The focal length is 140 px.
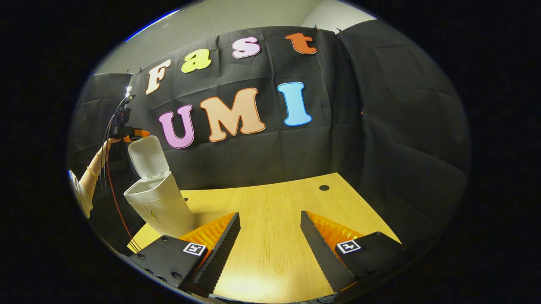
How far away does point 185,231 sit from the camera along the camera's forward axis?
0.422 metres

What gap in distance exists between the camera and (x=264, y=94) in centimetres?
66.5

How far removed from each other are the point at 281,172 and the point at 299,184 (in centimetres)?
14.3

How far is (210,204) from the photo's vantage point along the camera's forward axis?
0.682m

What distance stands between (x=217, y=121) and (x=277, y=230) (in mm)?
691

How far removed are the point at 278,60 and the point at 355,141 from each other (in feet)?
2.383

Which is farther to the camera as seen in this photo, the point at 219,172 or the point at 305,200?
the point at 219,172

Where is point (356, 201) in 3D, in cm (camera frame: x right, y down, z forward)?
(39.8, 17.6, 48.9)

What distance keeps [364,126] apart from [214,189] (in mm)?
1070

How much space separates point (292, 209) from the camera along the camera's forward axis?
1.813 ft

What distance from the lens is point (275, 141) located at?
0.756m

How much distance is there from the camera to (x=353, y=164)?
2.579 feet

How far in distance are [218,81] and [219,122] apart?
28.8 centimetres

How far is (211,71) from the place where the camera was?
61.0 cm

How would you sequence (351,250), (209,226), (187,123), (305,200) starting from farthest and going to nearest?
(187,123) → (305,200) → (209,226) → (351,250)

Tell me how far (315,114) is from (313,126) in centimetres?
8.3

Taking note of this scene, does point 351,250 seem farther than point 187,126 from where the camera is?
No

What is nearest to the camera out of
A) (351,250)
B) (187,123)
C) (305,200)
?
(351,250)

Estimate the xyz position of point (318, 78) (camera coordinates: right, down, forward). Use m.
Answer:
(0.313, -0.566, 0.611)

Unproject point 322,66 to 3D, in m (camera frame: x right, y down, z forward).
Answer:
(0.348, -0.674, 0.573)

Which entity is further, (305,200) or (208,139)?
(208,139)

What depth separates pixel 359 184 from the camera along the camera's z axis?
0.837 m

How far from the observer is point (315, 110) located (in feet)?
2.242
